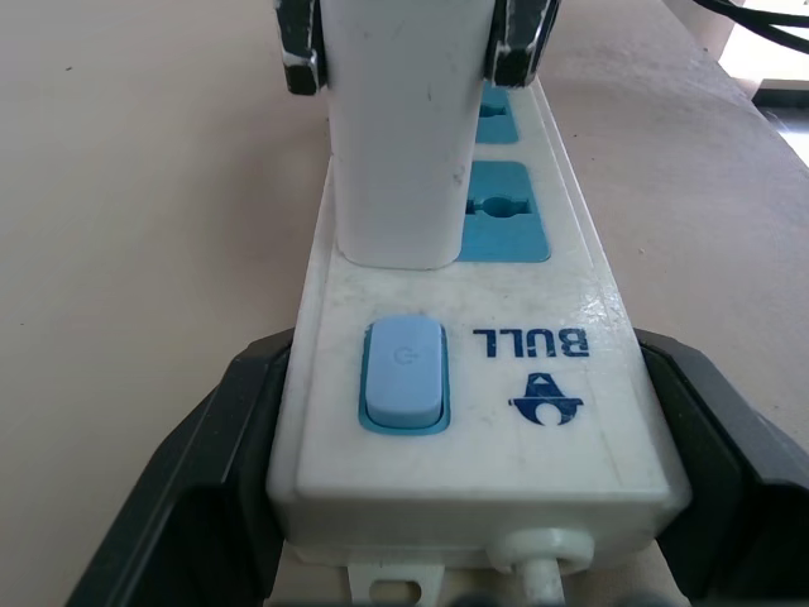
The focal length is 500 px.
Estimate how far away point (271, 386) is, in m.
0.078
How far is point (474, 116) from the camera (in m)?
0.076
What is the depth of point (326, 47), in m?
0.067
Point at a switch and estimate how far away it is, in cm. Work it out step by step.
Position in the image: (406, 348)
Endpoints: (367, 371), (444, 371)
Size in pixels = 444 - 367 = 77 px
True size ~ 1.1 cm
Depth = focal length * true size / size in pixels = 500 * 1.1 / 77 = 7.1 cm
